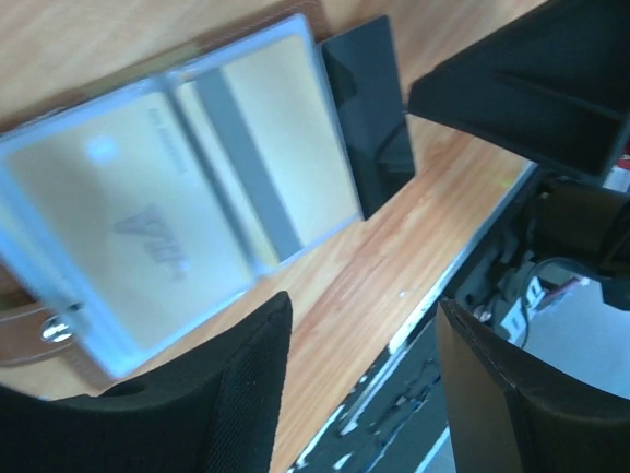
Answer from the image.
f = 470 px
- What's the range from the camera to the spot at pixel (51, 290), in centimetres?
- 17.0 cm
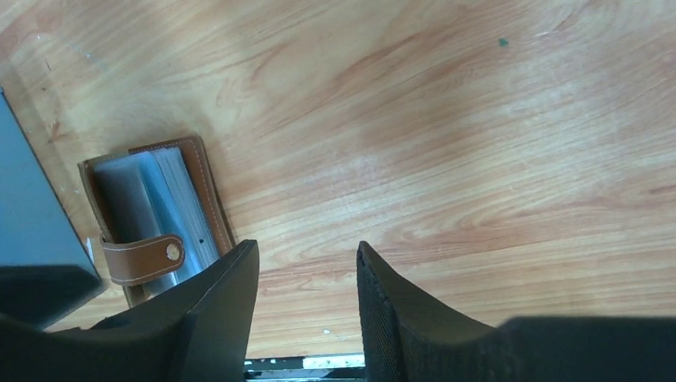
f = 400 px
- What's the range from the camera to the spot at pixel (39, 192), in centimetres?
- 28.3 cm
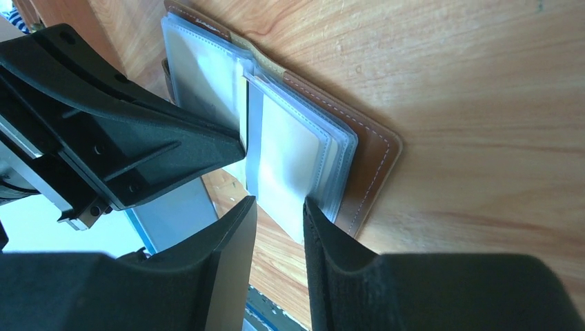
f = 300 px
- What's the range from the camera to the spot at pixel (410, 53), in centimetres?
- 8.8 cm
